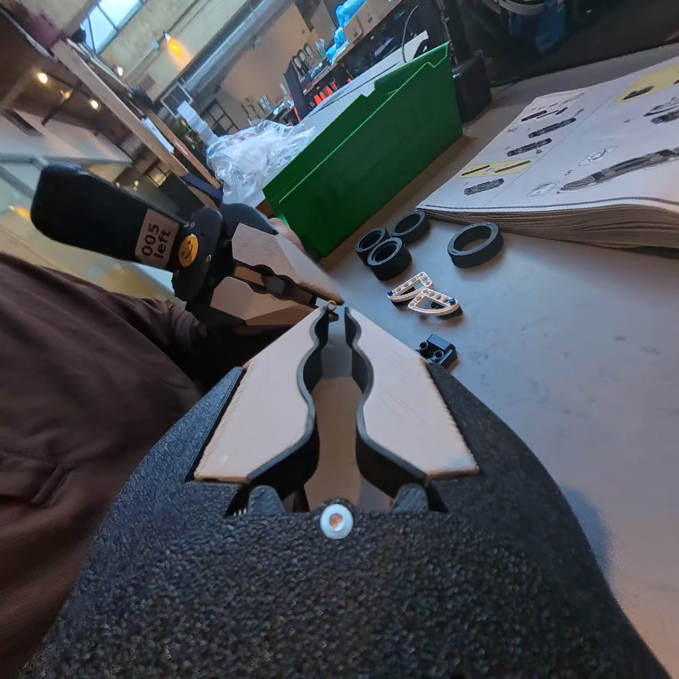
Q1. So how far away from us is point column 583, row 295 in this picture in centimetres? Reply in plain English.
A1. In camera coordinates, point column 583, row 295 has a depth of 17.7 centimeters.

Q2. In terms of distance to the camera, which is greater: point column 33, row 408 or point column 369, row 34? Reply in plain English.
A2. For point column 33, row 408 versus point column 369, row 34, the deeper object is point column 369, row 34.

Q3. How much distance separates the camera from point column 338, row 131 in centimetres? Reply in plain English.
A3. The photo places point column 338, row 131 at a depth of 52.4 centimeters.

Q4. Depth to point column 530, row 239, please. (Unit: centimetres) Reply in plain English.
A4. The range from the camera to point column 530, row 239 is 22.7 centimeters.

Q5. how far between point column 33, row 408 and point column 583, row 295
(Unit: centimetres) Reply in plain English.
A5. The direct distance between point column 33, row 408 and point column 583, row 295 works out to 38.0 centimeters.

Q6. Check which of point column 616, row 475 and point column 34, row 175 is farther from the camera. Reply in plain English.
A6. Looking at point column 616, row 475 and point column 34, row 175, the one further back is point column 34, row 175.

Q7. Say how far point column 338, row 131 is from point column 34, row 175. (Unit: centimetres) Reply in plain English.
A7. The Euclidean distance from point column 338, row 131 to point column 34, row 175 measures 478.9 centimeters.

